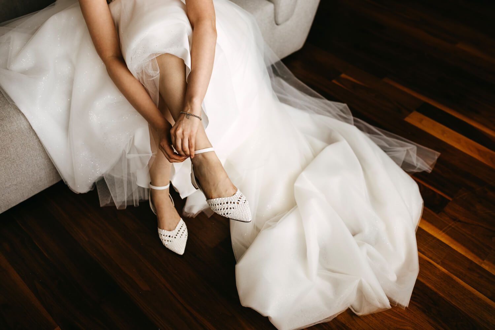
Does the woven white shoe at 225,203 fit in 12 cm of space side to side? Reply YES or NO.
YES.

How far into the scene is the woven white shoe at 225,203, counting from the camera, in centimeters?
Around 132.0 cm.

